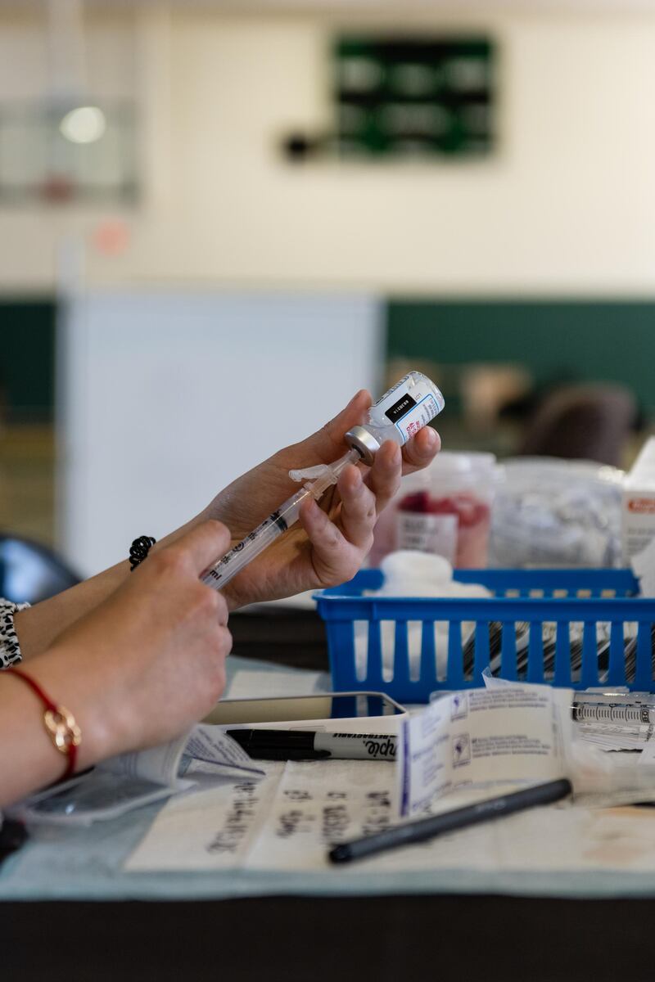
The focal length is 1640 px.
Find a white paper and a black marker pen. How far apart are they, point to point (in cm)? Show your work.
White paper: at (482, 742), depth ≈ 78.0 cm
Black marker pen: at (313, 745), depth ≈ 82.7 cm
Gap across the image ≈ 8.1 cm
Depth gap = 82.7 - 78.0 = 4.7 cm
Total distance = sqrt(gap across the image^2 + depth gap^2) = sqrt(8.1^2 + 4.7^2) = 9.4 cm
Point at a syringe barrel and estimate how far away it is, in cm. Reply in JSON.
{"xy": [255, 542], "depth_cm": 87.4}
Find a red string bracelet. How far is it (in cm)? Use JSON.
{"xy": [56, 722], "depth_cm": 73.0}
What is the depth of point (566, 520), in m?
1.227
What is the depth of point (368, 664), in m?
0.954
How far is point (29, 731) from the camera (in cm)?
72.9
